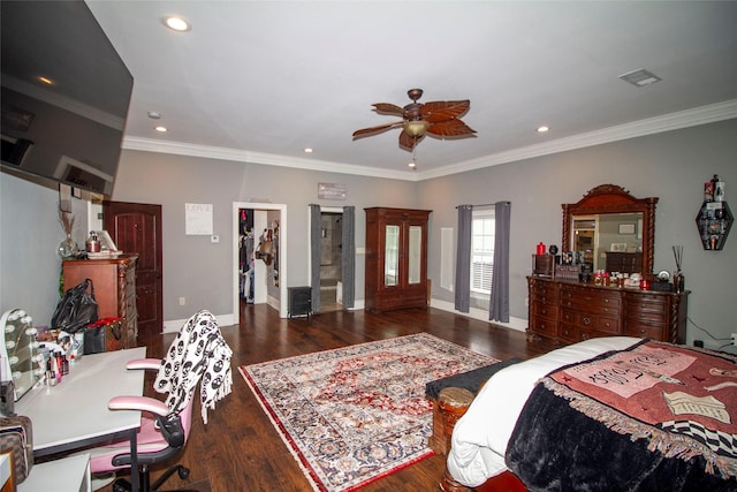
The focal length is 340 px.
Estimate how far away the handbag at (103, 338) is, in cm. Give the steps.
Opposite edges: (83, 336), (122, 336)
Physical size ≈ 29.3 cm
Apparent size = 122 − 83 = 39 px
Depth = focal length × physical size ÷ apparent size = 340 × 29.3 ÷ 39 = 255.4 cm
